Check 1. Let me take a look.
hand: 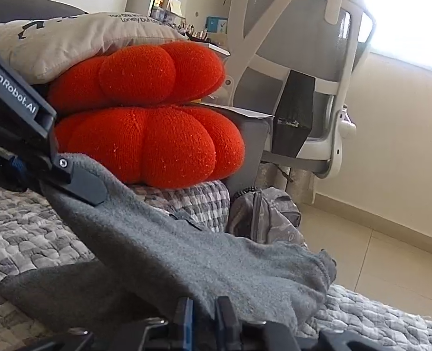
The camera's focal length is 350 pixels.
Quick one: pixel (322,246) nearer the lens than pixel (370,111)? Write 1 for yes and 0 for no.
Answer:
1
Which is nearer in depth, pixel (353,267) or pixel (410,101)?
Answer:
pixel (353,267)
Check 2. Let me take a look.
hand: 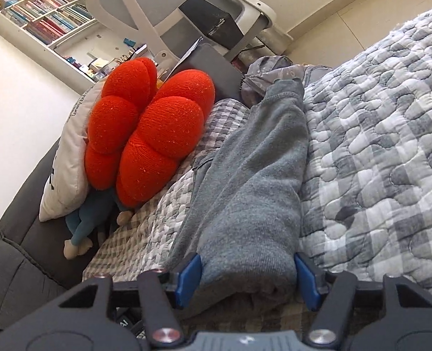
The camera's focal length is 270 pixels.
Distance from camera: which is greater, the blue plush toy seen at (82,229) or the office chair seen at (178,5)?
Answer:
office chair
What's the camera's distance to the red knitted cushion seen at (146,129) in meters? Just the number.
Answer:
0.50
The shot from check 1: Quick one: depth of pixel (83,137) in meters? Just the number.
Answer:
0.52
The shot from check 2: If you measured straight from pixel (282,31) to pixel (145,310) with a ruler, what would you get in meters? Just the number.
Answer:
2.04
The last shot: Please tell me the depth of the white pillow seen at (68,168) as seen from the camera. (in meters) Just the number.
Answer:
0.56
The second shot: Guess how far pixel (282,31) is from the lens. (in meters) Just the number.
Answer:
1.71
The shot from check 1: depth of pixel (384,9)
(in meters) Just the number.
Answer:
1.89
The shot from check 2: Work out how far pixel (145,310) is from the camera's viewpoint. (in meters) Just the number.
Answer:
0.07
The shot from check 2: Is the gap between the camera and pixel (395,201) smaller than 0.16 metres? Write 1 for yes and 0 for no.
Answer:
1
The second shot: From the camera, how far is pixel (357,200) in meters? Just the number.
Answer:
0.14
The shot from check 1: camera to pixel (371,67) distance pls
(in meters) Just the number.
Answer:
2.00
